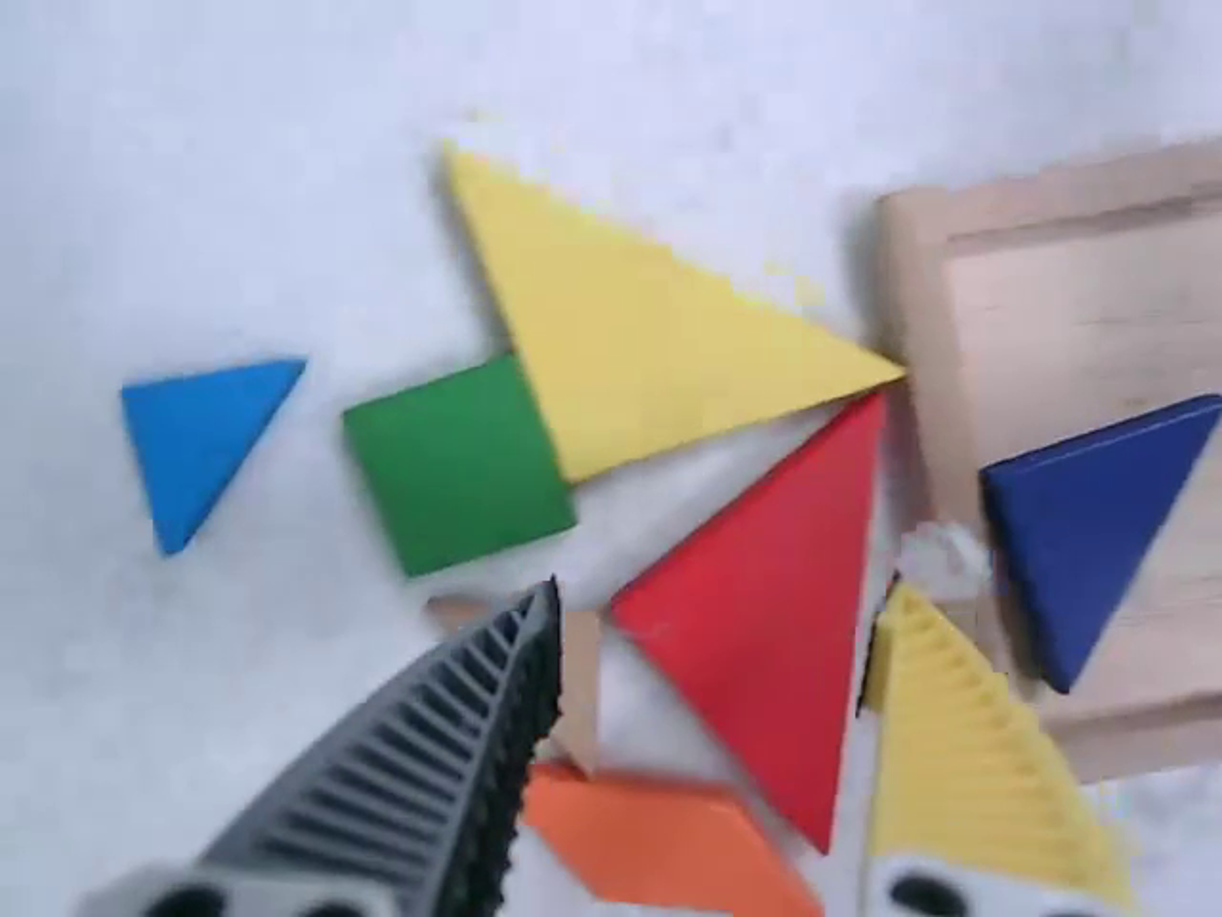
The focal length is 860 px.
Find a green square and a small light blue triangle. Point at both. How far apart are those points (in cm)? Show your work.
Green square: pixel (461, 465), depth ≈ 16.7 cm
Small light blue triangle: pixel (193, 440), depth ≈ 16.5 cm
Gap in the image plane ≈ 5.1 cm
Depth gap = 16.7 − 16.5 = 0.2 cm
Total distance = √(gap in the image plane² + depth gap²) = √(5.1² + 0.2²) = 5.1 cm
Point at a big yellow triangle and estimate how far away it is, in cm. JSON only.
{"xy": [631, 352], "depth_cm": 16.6}
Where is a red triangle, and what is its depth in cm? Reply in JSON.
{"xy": [764, 595], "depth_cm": 17.1}
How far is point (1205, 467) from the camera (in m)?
0.176
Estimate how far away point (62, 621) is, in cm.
17.7
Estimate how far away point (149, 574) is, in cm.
17.6
